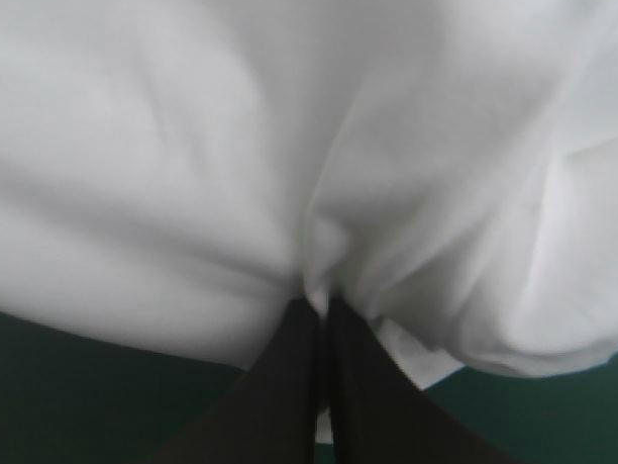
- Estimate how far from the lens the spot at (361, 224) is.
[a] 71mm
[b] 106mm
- b
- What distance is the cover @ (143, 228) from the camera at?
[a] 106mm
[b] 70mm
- a
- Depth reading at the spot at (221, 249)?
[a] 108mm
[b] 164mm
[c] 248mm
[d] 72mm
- a
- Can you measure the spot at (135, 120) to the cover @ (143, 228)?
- 22mm.
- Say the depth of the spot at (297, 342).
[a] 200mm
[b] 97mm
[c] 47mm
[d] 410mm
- b
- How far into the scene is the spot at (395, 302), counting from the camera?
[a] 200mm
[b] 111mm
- b
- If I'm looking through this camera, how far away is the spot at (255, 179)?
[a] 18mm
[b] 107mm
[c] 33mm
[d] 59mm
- b
